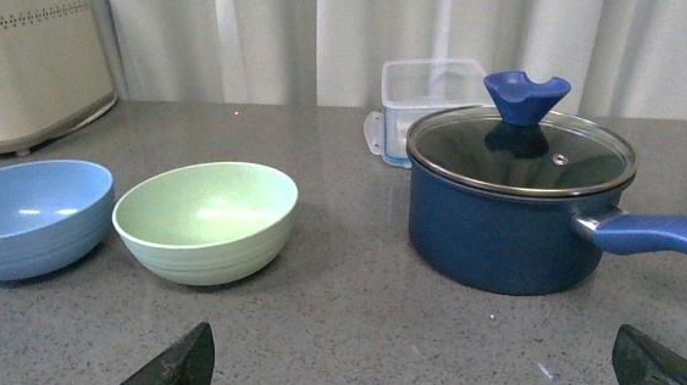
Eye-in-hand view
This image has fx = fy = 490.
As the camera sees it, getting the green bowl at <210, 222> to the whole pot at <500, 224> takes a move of 22.2 centimetres right, 0.3 centimetres down and 9.7 centimetres back.
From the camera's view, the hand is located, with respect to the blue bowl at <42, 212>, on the right.
